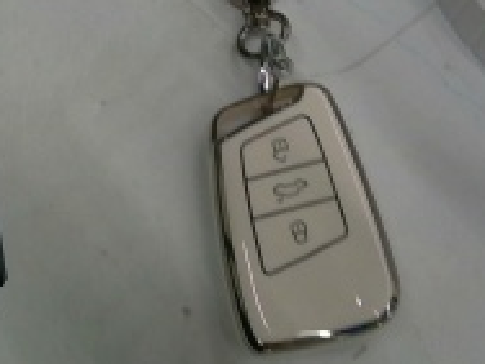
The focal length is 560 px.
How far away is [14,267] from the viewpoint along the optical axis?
0.145 metres

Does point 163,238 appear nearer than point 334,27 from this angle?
Yes

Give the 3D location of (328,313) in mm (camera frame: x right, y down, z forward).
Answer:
(19, 30, 132)

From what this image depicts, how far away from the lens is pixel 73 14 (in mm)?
171

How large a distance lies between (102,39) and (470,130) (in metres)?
0.113

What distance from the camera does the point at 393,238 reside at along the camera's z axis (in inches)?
6.05

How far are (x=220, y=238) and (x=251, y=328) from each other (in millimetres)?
23

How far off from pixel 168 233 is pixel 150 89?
44 mm

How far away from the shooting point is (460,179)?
0.160 metres

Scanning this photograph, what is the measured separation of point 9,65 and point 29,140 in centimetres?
2.6

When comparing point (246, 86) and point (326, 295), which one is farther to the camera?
point (246, 86)

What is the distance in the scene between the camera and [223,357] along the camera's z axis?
0.141 metres

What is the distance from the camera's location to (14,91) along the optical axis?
6.35 inches

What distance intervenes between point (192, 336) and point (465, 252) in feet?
0.247

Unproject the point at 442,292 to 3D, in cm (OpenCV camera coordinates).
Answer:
(5.1, 2.8, 15.0)

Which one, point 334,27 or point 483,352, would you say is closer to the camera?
point 483,352

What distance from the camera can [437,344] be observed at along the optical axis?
146 millimetres

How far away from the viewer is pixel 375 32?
175 millimetres

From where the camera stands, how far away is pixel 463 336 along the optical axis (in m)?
0.147

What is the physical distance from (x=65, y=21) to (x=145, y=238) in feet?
0.244

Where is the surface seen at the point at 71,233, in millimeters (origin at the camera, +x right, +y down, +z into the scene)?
(-46, 14, 149)
